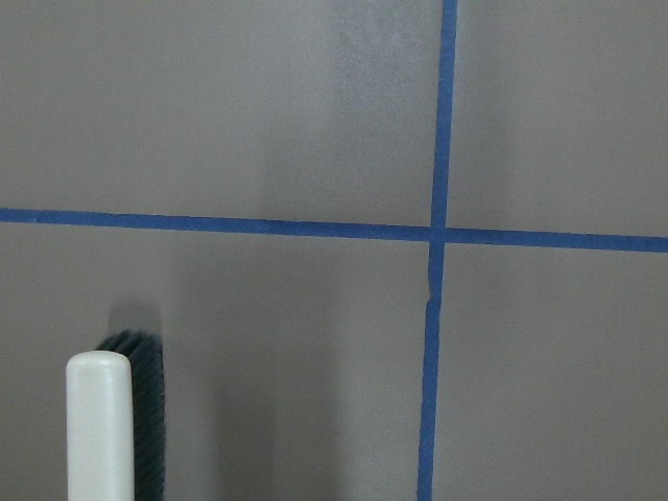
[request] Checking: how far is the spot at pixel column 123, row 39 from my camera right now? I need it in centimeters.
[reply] Estimated at 34.2 centimeters.
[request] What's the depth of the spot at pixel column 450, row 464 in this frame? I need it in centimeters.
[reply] Roughly 32.6 centimeters.
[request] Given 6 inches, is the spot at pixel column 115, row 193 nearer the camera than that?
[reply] no
